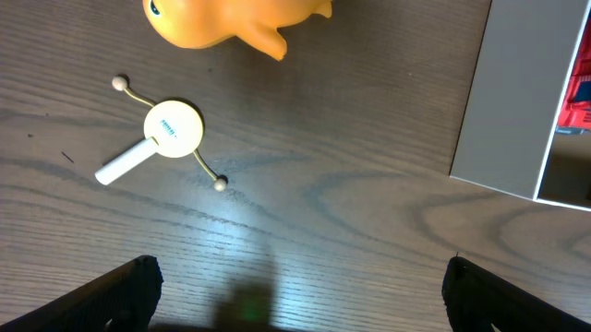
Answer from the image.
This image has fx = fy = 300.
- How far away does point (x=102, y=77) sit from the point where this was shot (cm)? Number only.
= 25.9
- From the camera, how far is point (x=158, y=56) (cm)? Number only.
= 26.2
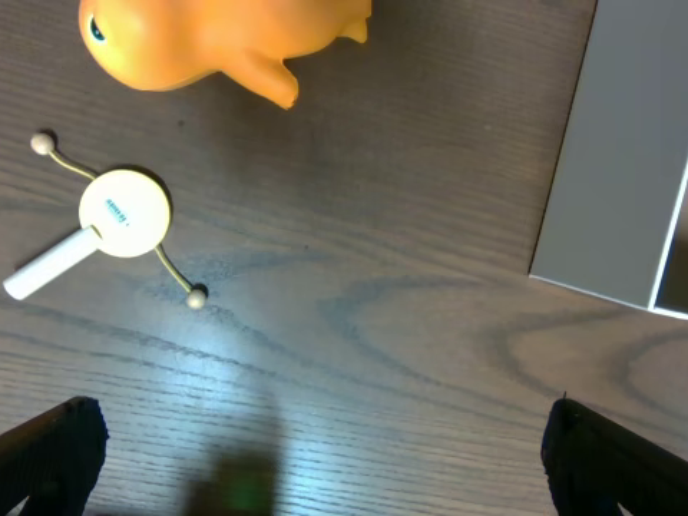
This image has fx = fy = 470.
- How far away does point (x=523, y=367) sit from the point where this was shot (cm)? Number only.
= 32.6
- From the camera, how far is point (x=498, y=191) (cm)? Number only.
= 30.7
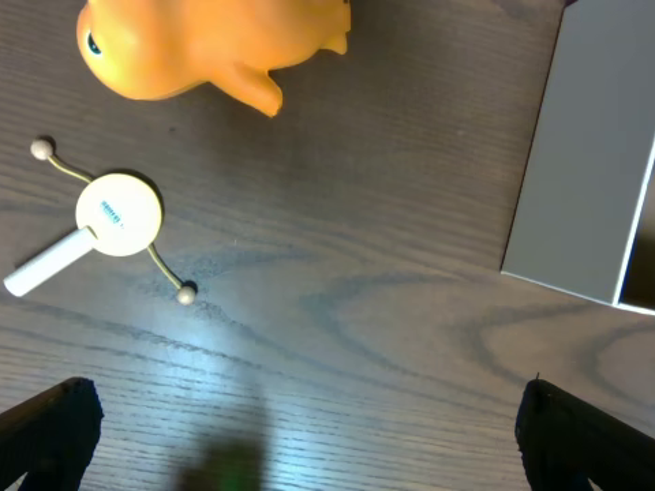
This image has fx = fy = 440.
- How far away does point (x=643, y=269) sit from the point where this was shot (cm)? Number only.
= 33.6
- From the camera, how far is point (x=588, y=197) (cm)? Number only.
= 25.2
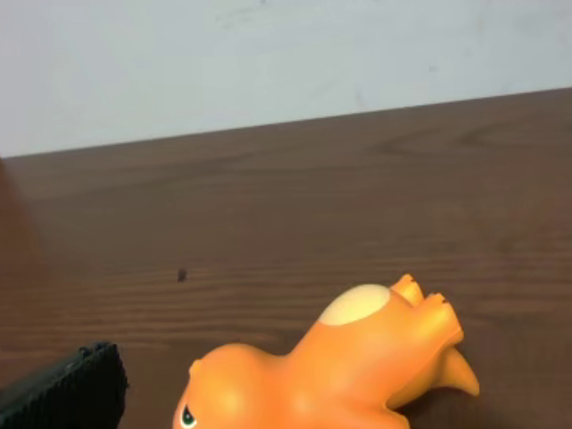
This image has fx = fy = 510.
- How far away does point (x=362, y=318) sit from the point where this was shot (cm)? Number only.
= 23.2
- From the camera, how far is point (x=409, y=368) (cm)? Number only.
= 22.7
